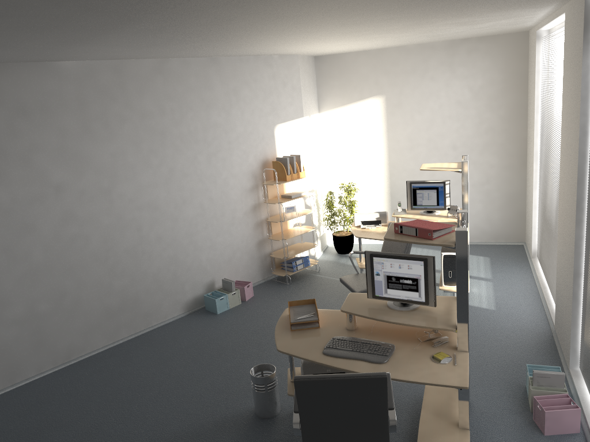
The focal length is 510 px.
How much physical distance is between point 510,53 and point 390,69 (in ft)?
5.31

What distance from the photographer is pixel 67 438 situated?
4070mm

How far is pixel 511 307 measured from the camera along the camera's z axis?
5574 mm

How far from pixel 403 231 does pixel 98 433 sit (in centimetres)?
290

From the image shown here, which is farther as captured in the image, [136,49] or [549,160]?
[549,160]

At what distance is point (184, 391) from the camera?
4568 mm

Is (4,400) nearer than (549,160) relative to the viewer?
Yes

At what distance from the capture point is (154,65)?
559 cm

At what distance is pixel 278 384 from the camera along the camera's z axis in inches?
179

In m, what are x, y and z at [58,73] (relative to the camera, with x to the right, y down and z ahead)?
(-2.27, -1.41, 4.90)

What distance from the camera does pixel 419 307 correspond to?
12.3 ft

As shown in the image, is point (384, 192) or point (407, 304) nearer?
point (407, 304)

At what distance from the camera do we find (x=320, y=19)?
12.3 feet

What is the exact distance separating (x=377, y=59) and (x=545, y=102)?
253 centimetres

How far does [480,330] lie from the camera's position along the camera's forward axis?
5.14 m

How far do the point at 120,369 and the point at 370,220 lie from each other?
11.2 feet

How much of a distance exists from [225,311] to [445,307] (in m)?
3.22

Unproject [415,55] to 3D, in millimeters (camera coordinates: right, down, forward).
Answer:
(1729, -2384, 7354)

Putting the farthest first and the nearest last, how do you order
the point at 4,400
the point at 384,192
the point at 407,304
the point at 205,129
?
the point at 384,192 → the point at 205,129 → the point at 4,400 → the point at 407,304

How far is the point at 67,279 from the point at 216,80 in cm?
284

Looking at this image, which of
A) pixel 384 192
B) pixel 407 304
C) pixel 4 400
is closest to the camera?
pixel 407 304

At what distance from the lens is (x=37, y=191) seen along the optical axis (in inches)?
192

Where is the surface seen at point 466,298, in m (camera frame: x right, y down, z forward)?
(1.10, 0.50, 3.28)
